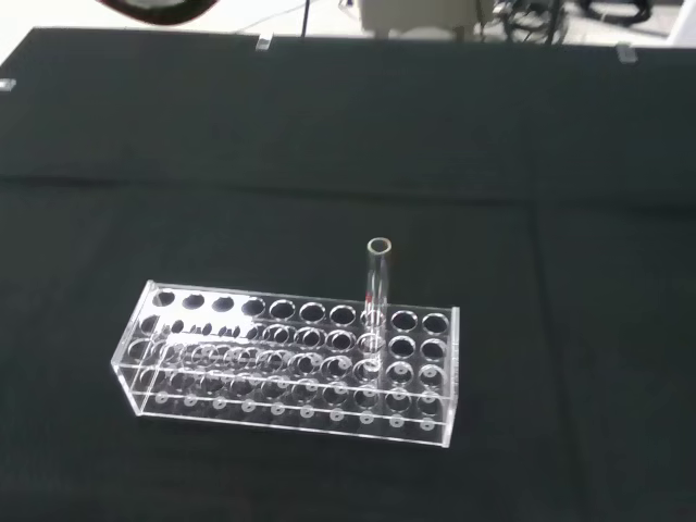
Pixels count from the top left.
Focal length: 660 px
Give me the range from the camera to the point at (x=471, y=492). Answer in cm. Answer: 49 centimeters.
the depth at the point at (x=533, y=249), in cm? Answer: 66 centimeters.
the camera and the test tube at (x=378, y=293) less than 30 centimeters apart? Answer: No.
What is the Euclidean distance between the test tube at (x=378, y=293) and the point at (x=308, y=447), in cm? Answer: 14 centimeters.
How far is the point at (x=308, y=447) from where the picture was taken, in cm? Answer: 52 centimeters.
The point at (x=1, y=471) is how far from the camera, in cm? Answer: 51 centimeters.
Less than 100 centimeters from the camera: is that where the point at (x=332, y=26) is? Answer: No.
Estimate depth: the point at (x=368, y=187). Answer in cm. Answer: 73 centimeters.
